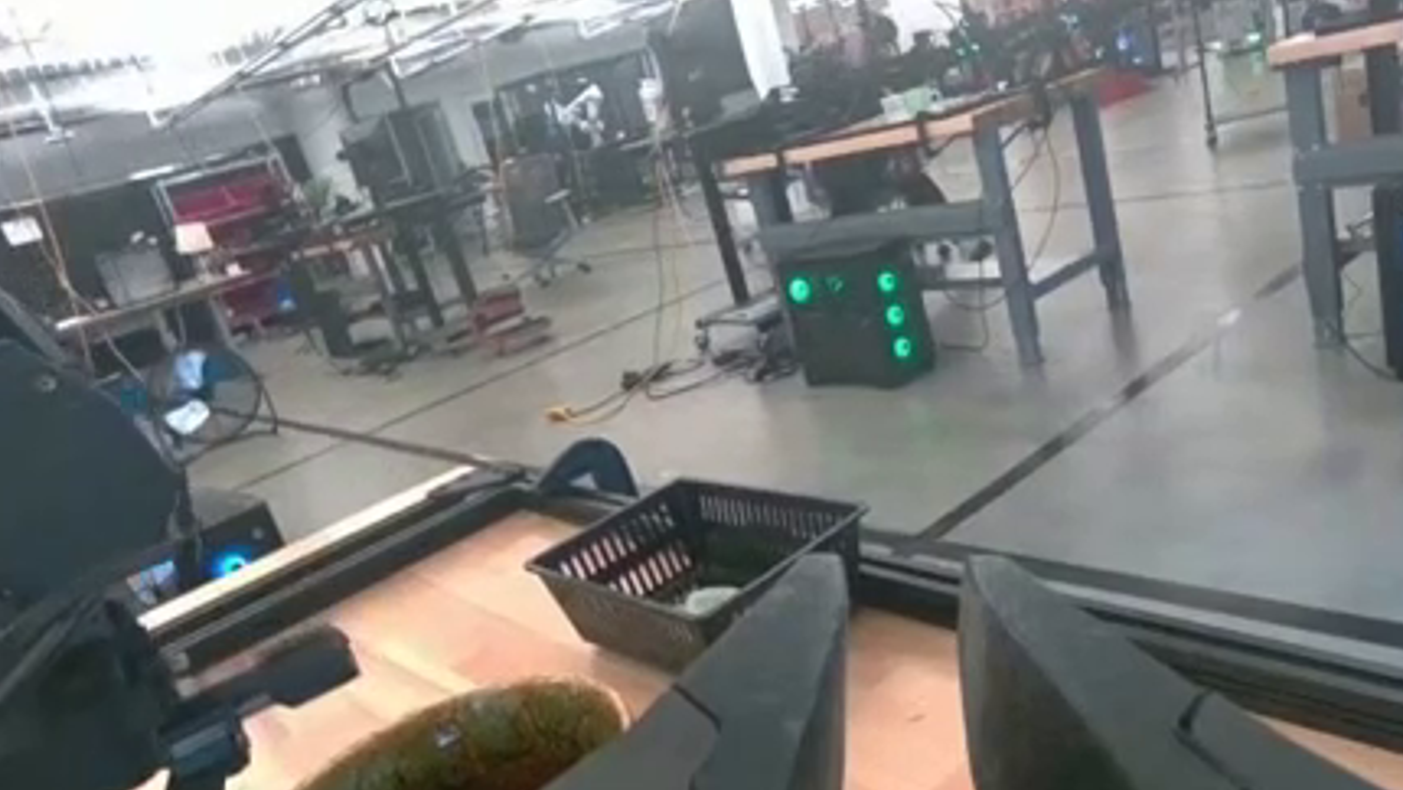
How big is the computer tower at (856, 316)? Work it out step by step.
True size ≈ 52.1 cm
Opposite edges: (848, 245), (864, 384)
Size in pixels = √((864 - 848)² + (384 - 245)²) = 140 px
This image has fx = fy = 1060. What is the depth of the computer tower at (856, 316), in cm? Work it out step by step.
Distance = focal length × true size / size in pixels = 1060 × 52.1 / 140 = 394.5 cm
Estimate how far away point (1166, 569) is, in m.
2.19
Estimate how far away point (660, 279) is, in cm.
500.4
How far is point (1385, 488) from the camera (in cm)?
225.8
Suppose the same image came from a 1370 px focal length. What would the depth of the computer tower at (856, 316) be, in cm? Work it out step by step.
Distance = focal length × true size / size in pixels = 1370 × 52.1 / 140 = 509.8 cm
